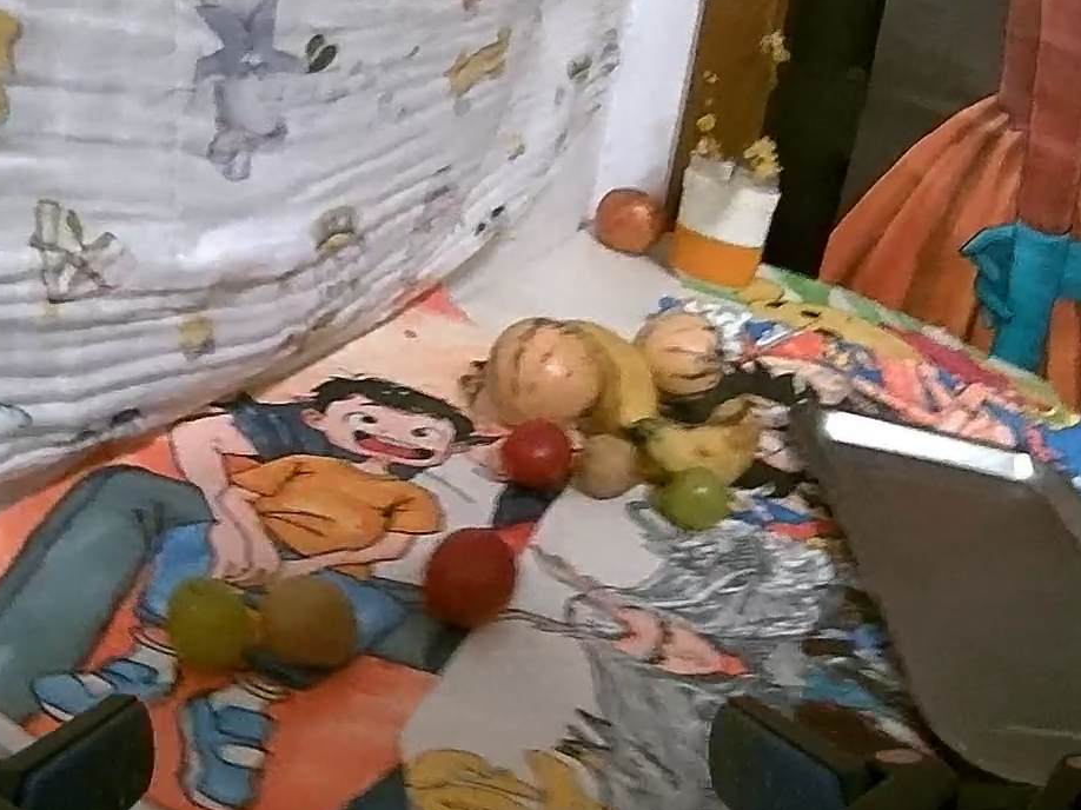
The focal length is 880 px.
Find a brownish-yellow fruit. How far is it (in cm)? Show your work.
Pixel: (543, 374)
Endpoints: (484, 372), (599, 372)
Apparent size = 599 − 484 = 115 px
Real size ≈ 5.2 cm
Depth = focal length × real size / apparent size = 880 × 5.2 / 115 = 39.8 cm
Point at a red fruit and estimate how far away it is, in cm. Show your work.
Pixel: (471, 566)
Endpoints: (460, 628), (479, 529)
Apparent size = √((479 − 460)² + (628 − 529)²) = 101 px
Real size ≈ 3.1 cm
Depth = focal length × real size / apparent size = 880 × 3.1 / 101 = 27.0 cm
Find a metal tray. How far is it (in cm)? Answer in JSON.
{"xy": [1008, 598], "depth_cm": 34.1}
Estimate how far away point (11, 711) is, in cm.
20.5
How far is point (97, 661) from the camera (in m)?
0.229
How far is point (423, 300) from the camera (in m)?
0.490
